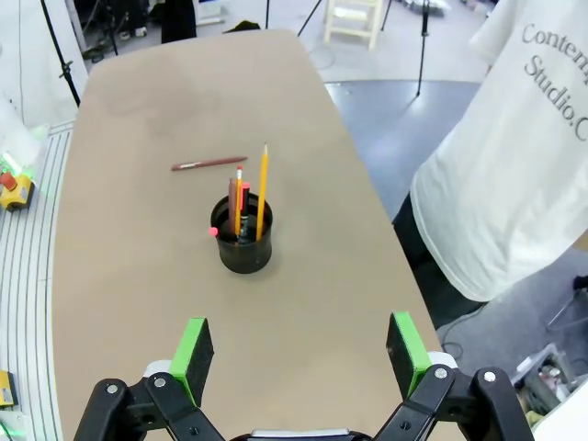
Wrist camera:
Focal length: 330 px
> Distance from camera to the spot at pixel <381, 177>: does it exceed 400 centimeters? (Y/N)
N.
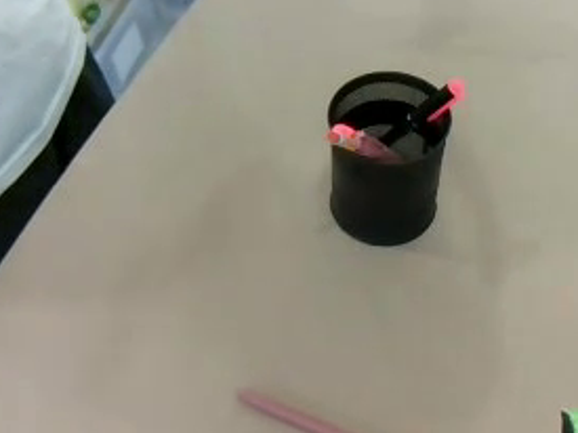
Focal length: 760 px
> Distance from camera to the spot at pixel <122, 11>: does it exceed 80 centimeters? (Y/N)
Y.
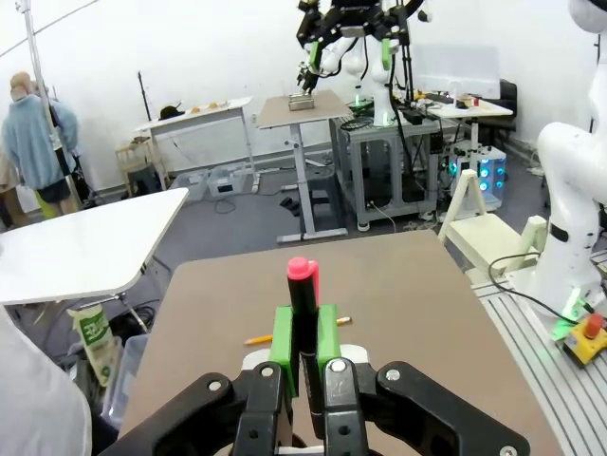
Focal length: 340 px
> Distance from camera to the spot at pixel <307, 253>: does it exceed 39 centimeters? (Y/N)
Y.
